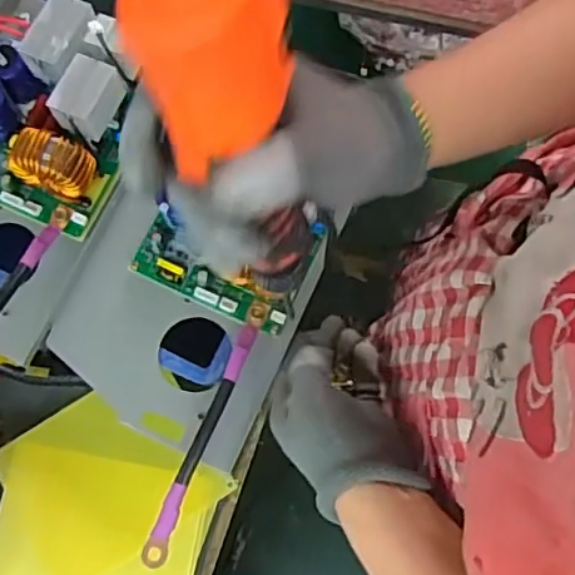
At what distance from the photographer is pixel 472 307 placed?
0.396 meters

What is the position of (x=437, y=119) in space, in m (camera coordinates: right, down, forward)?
(0.070, -0.079, 0.326)

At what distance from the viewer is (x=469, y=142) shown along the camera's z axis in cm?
33.3

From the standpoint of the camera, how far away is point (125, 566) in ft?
1.760

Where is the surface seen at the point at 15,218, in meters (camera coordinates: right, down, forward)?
(-0.210, -0.053, 0.531)

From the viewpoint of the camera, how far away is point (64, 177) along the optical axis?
482mm

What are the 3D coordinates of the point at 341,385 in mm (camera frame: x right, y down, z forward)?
(37, 67, 493)

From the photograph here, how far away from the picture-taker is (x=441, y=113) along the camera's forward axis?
32.5 cm

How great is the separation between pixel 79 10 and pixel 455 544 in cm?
42.0

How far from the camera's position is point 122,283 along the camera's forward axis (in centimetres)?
52.1

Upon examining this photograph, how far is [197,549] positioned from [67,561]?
98mm

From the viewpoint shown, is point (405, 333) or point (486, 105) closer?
point (486, 105)

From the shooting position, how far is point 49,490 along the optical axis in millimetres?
548

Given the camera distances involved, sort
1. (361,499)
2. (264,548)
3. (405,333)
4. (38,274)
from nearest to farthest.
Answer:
(361,499)
(405,333)
(38,274)
(264,548)

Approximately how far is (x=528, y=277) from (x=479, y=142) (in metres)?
0.070

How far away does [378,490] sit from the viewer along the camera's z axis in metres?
0.389

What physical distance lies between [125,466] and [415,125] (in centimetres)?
37.0

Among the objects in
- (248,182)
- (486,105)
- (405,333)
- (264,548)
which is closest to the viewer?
(248,182)

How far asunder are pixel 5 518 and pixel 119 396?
0.449 ft

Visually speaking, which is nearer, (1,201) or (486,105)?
(486,105)

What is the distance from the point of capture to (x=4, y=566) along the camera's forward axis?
529 millimetres

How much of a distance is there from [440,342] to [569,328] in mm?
162

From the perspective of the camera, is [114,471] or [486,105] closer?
[486,105]
